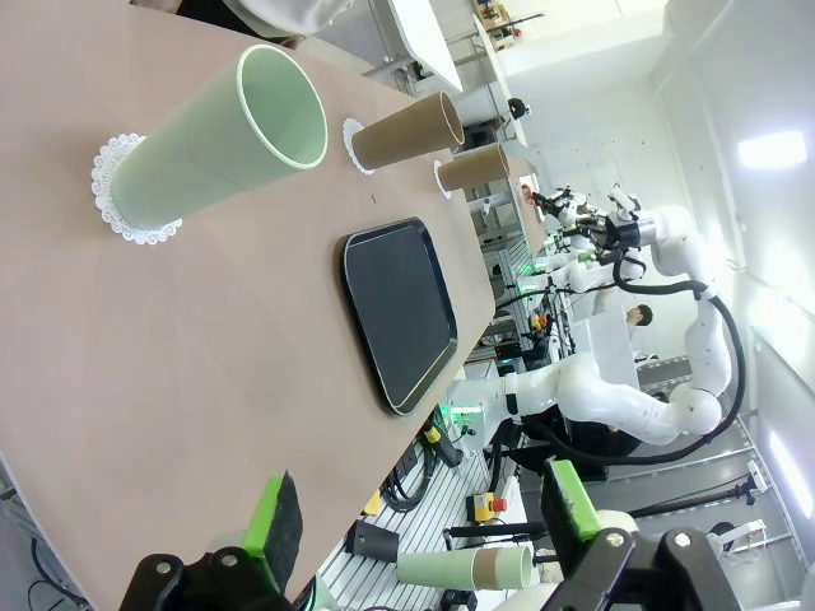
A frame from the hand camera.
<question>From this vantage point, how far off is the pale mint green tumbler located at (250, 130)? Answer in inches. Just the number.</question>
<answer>9.0</answer>
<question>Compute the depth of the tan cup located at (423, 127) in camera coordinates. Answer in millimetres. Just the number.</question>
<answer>619</answer>
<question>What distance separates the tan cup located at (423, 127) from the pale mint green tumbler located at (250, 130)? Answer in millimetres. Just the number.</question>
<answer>436</answer>
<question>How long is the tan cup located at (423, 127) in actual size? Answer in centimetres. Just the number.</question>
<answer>16.8</answer>
